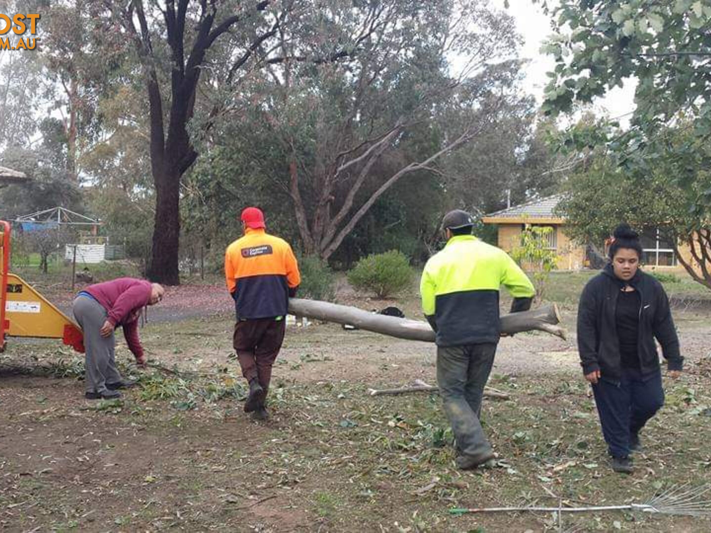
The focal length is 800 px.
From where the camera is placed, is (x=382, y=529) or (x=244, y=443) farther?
(x=244, y=443)

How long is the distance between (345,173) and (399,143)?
2805mm

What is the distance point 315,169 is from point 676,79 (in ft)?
68.2

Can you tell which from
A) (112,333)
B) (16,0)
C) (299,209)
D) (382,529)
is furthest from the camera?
(299,209)

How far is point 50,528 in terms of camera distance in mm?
4589

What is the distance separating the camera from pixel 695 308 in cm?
2223

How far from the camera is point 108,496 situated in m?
5.07

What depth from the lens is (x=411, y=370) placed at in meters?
9.88

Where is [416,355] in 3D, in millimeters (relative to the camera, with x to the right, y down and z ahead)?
(904, 1313, 11857)

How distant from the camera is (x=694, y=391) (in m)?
8.71

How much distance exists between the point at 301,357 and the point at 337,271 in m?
24.8

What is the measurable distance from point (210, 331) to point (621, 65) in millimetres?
9998

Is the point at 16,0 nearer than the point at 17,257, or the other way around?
the point at 16,0

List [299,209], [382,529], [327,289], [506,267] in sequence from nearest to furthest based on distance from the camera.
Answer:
[382,529]
[506,267]
[327,289]
[299,209]

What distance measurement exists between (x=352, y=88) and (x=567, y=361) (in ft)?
51.5

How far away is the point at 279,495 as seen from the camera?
5.19 metres

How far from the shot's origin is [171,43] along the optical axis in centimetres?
2303

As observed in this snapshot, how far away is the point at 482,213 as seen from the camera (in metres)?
50.2

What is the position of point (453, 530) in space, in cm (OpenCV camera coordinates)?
(57, 156, 473)

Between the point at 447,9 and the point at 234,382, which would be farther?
the point at 447,9

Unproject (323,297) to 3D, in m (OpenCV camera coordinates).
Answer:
(-0.71, 0.68, 17.47)

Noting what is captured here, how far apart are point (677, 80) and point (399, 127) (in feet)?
64.9

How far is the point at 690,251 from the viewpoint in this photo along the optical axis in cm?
2610
